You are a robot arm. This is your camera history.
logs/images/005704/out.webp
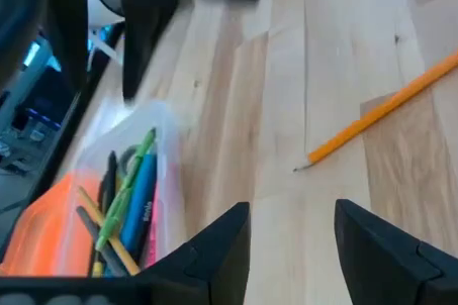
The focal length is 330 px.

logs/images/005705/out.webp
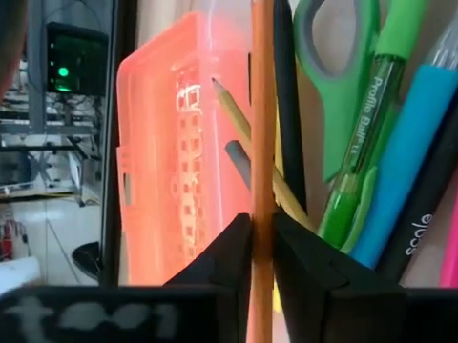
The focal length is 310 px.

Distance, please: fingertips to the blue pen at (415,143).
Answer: Approximately 5.8 centimetres
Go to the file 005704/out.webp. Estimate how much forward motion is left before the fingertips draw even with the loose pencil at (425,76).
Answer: Approximately 11.8 centimetres
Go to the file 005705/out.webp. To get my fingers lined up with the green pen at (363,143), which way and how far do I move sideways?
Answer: 3.6 centimetres to the right
